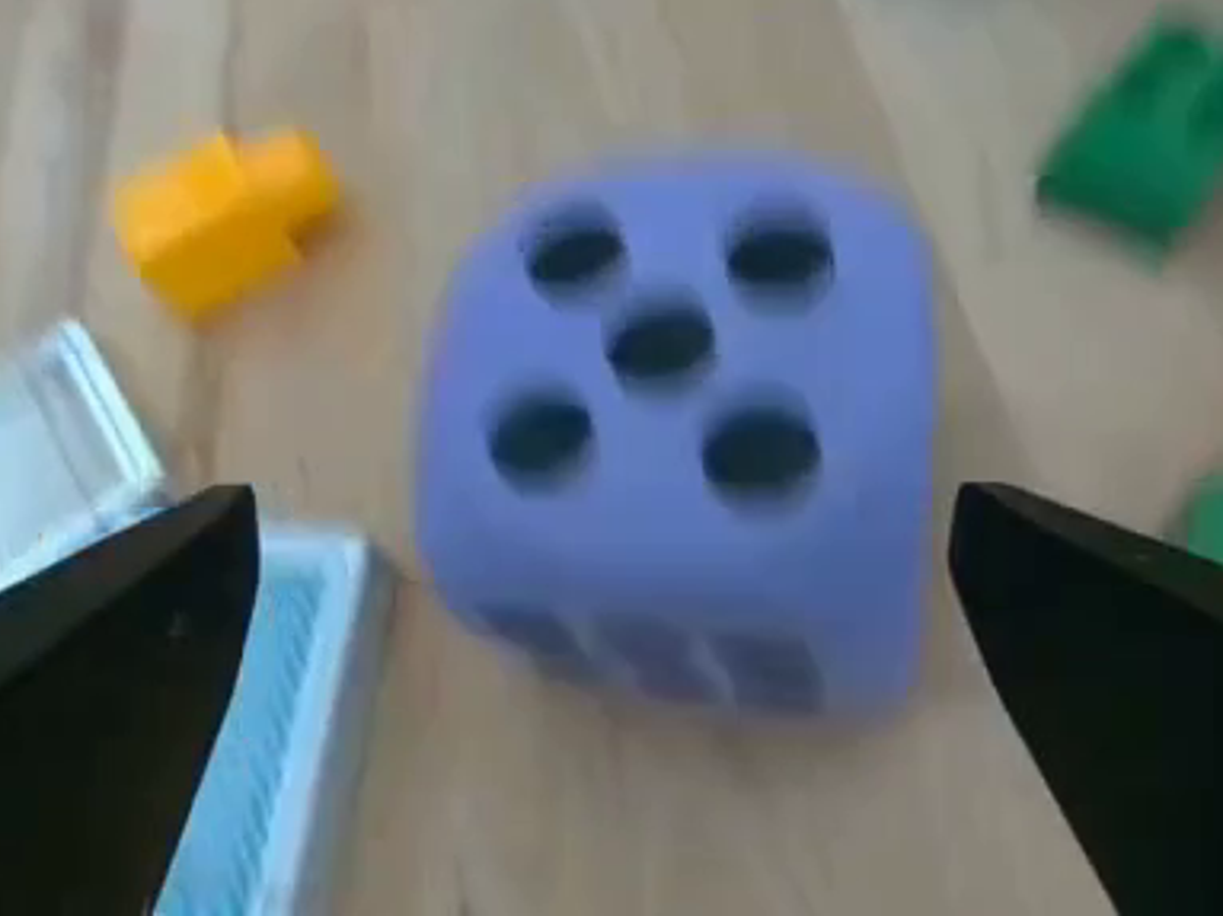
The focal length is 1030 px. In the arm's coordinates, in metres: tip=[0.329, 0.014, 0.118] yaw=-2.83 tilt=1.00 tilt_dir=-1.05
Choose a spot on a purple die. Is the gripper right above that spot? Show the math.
Purple die: pixel (675, 429)
Going straight down, the gripper lands at: (696, 693)
Gap right in the image ≈ 0.004 m
Gap up in the image ≈ 0.029 m
Image right, in the arm's axes = (cos(yaw), sin(yaw)) = (cos(-2.83), sin(-2.83)) = (-0.952, -0.307)
Image up, in the arm's axes = (-sin(yaw), cos(yaw)) = (0.307, -0.952)
Move = gap right × image right + gap up × image up = 0.004 × (-0.952, -0.307) + 0.029 × (0.307, -0.952) = (0.005, -0.029) m
Goal = tip + move = (0.329, 0.014) + (0.005, -0.029) = (0.334, -0.015) m
Distance to move = √(0.005² + (-0.029)²) = 0.029 m
Lined up (within 0.02 m)? 0.029 ≥ 0.02, so no
